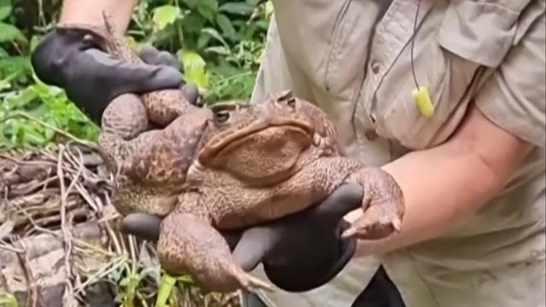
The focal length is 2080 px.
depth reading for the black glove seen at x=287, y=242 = 1.71 m.
